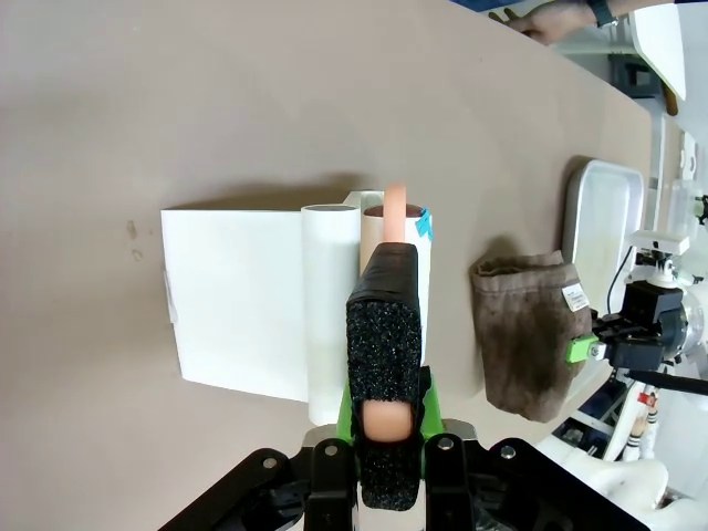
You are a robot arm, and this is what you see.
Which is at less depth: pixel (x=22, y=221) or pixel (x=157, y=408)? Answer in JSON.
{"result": "pixel (x=22, y=221)"}
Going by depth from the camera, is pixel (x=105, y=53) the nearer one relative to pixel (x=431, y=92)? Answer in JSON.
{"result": true}
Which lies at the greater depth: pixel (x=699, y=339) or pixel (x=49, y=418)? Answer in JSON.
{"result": "pixel (x=699, y=339)"}
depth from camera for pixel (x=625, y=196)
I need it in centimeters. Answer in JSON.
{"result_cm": 57}
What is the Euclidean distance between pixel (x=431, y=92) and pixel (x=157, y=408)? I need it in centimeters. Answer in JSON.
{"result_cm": 30}
